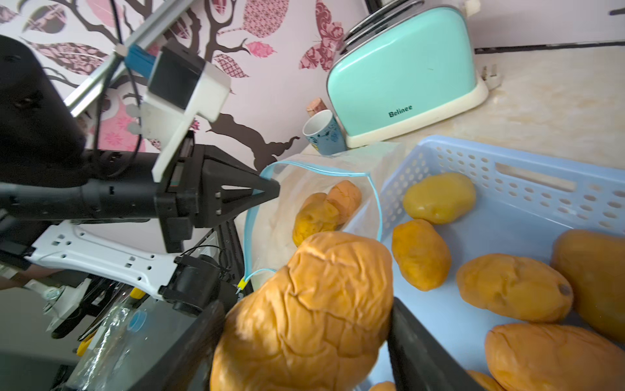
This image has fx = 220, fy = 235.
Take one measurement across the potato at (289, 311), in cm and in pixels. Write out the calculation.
True size ≈ 6.2 cm
Edge pixels: (230, 311), (391, 311)
Apparent size = 391 − 230 = 161 px
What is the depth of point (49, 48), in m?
0.43
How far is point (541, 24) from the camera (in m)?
0.41
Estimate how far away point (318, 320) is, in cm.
7.3
